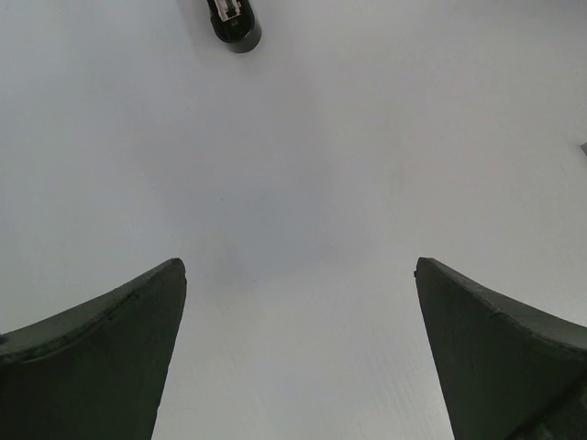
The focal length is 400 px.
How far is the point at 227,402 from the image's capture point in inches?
10.13

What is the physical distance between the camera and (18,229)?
0.969ft

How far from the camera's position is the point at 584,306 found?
0.738 feet

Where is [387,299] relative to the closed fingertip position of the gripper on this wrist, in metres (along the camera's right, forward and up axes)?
(0.056, 0.096, -0.031)

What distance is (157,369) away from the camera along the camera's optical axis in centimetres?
12.1

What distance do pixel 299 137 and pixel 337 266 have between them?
8.9 centimetres

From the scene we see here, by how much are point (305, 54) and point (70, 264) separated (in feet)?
0.728

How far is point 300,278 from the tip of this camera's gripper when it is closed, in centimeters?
10.9

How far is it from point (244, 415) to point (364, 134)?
0.198m

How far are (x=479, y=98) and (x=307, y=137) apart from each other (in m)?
0.112

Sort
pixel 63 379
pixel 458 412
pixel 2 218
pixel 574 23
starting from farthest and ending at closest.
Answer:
pixel 2 218 → pixel 574 23 → pixel 458 412 → pixel 63 379

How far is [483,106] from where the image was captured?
0.804 ft

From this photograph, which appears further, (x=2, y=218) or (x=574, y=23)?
(x=2, y=218)

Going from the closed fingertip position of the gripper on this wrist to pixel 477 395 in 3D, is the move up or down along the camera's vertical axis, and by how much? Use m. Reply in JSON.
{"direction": "down", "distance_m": 0.025}

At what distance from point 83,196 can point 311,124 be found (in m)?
0.171

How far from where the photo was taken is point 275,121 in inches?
10.57

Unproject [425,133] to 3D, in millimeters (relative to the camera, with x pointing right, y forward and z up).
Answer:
(84, 250, 55)

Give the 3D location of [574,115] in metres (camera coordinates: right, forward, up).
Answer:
(0.172, 0.235, 0.064)

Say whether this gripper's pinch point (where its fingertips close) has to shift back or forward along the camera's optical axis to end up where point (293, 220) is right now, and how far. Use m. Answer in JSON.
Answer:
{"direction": "forward", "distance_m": 0.111}

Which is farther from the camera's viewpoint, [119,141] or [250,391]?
[119,141]

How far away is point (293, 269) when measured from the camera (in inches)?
10.14

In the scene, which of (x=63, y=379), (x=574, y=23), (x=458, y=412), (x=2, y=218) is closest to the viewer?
(x=63, y=379)

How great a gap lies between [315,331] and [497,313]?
174 millimetres

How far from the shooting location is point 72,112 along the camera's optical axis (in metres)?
0.296

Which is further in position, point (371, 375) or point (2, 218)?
point (2, 218)

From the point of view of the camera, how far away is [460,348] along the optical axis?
106 millimetres

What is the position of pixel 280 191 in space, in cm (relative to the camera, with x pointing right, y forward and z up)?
(-0.9, 26.4, 1.9)
